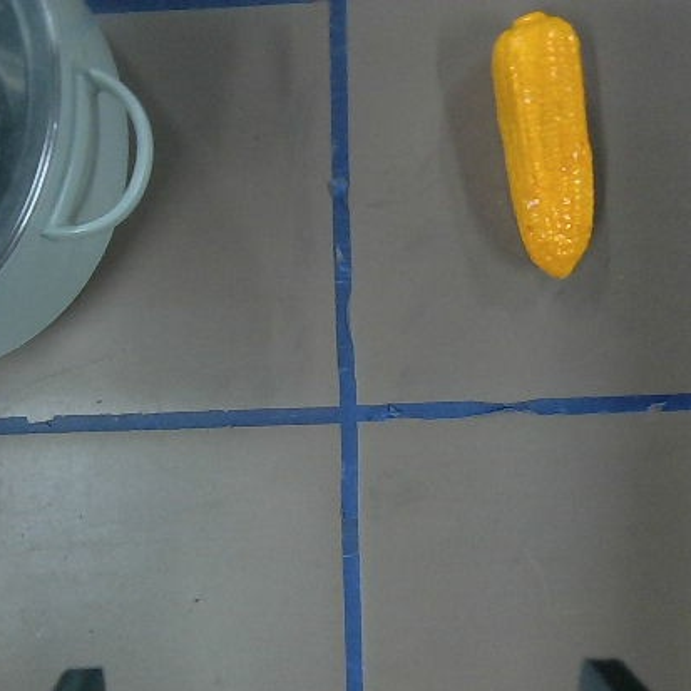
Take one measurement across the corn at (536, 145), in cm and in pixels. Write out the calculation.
True span ≈ 4.2 cm
Endpoints: (504, 149), (587, 140)
Span in pixels = √((587 − 504)² + (149 − 140)²) = 83 px
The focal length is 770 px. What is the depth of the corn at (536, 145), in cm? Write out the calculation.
Depth = focal length × true span ÷ span in pixels = 770 × 4.2 ÷ 83 = 39.0 cm
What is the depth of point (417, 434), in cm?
45.4
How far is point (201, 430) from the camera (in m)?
0.458
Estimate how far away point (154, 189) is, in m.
0.447
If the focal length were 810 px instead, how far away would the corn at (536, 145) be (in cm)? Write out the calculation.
Depth = focal length × true span ÷ span in pixels = 810 × 4.2 ÷ 83 = 41.0 cm
